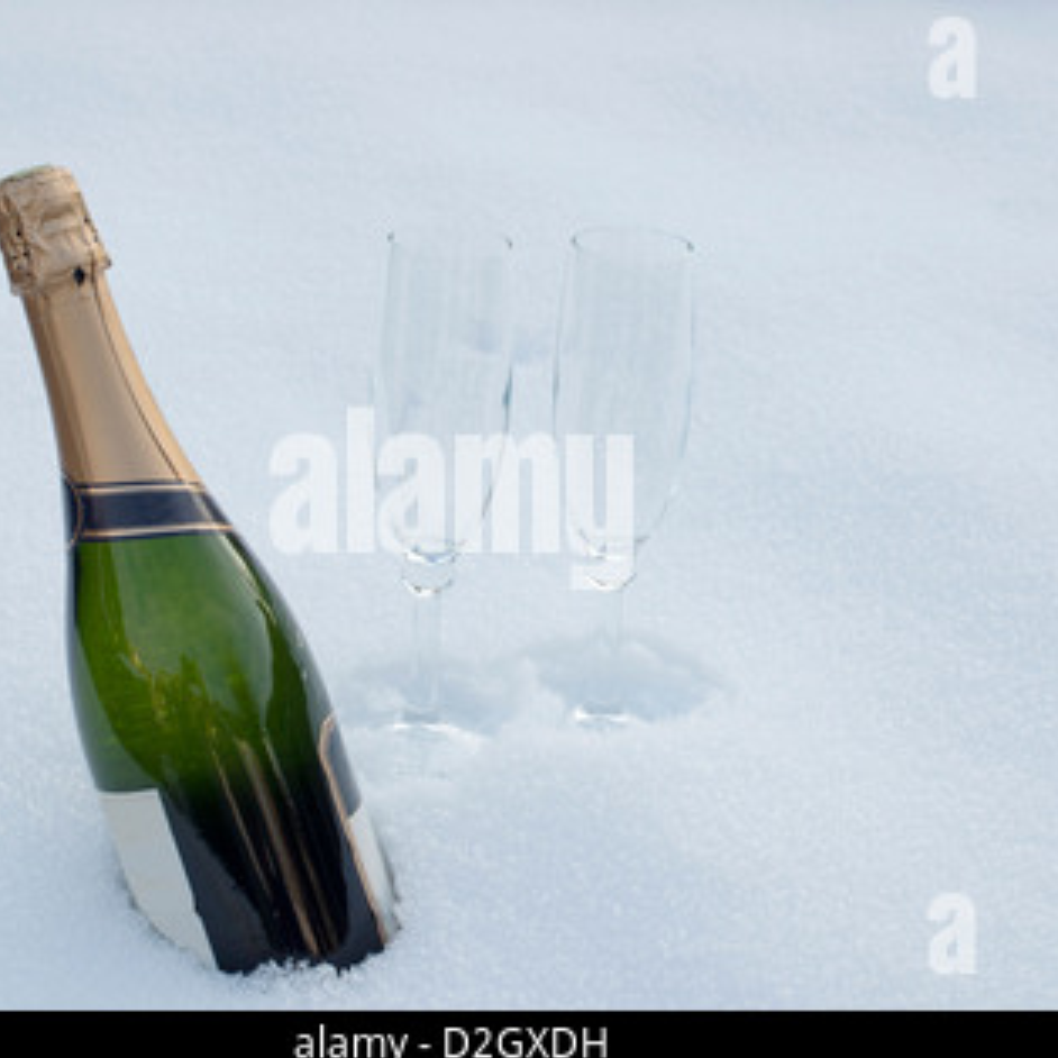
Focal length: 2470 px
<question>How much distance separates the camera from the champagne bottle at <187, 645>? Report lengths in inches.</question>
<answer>34.6</answer>
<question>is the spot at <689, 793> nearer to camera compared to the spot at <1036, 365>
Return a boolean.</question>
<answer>true</answer>
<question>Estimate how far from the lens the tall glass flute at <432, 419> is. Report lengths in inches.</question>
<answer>33.7</answer>
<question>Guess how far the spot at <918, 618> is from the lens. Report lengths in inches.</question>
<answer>39.9</answer>
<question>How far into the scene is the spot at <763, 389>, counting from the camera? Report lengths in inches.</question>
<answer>46.4</answer>
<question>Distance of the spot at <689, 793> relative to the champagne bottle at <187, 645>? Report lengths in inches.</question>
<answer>7.3</answer>
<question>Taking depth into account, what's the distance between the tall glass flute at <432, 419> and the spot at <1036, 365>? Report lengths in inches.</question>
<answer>18.6</answer>
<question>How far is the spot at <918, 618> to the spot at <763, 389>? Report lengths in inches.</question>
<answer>7.9</answer>
